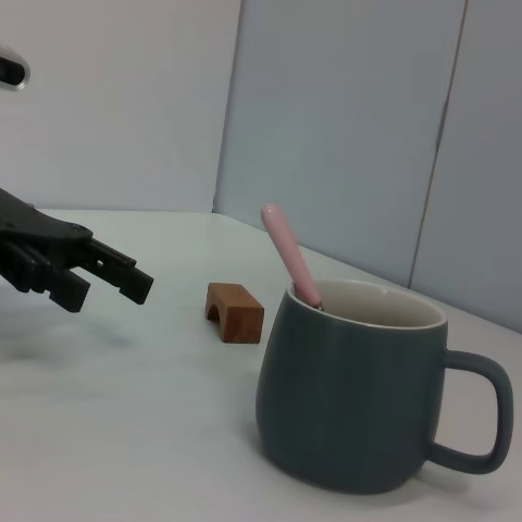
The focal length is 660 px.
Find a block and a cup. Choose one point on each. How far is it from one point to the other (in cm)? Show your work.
Block: pixel (239, 314), depth ≈ 48.8 cm
Cup: pixel (350, 386), depth ≈ 29.6 cm
Gap in the image plane ≈ 4.2 cm
Depth gap = 48.8 − 29.6 = 19.2 cm
Distance = √(gap in the image plane² + depth gap²) = √(4.2² + 19.2²) = 19.7 cm
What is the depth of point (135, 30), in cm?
88.3
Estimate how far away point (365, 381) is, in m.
0.294
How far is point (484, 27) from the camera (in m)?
0.626
